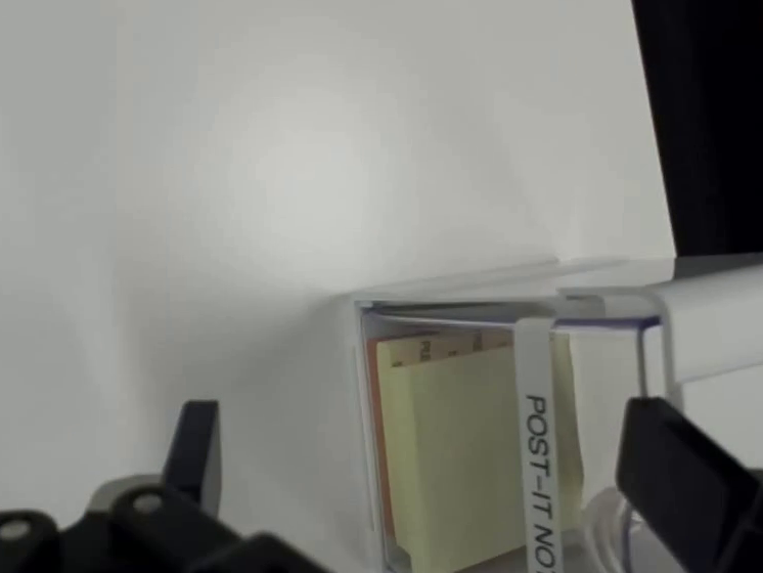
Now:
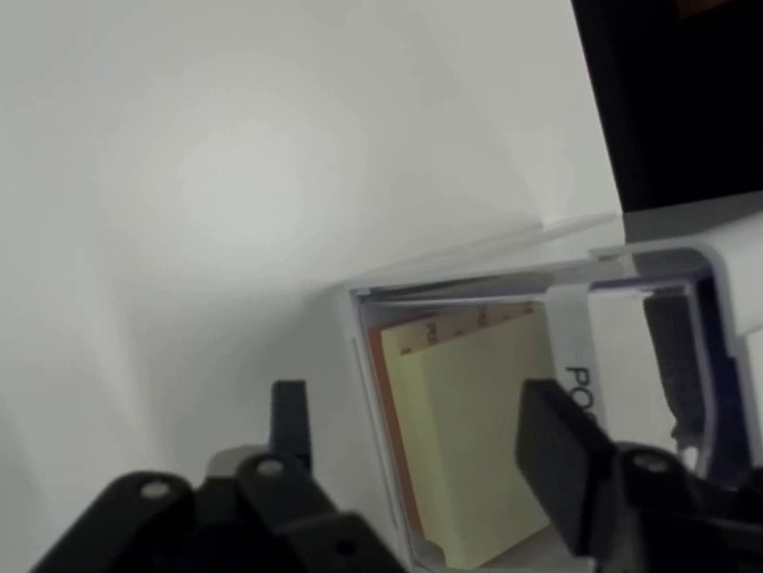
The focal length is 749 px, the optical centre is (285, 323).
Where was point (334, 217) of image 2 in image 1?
[349, 232]
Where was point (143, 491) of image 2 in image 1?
on the gripper
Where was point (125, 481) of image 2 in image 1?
on the gripper
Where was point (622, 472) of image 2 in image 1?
on the gripper
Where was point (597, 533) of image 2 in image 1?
on the gripper
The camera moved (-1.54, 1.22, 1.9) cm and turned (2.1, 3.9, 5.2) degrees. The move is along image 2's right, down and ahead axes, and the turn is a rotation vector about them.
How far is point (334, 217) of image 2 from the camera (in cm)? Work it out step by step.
Same point in image 1: (349, 232)
Lens distortion: small
Without the rotation = (349, 232) rotated by (-2.1, -3.9, -5.2) degrees = (291, 257)
Disparity in x = 291 - 334 = -43 px
Pixels from centre = 291 - 285 = 6 px
Depth = (focal length * move right - pixels from centre * move ahead) / disparity = (749 * (-1.54) - 6 * 1.9) / (-43) = (-1153.46 - 11.4) / (-43) = -1164.86 / (-43) = 27.1 cm
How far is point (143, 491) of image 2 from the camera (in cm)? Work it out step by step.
Same point in image 1: it moves with the camera, so can't triangulate
Depth by eye ~ 11.6 cm
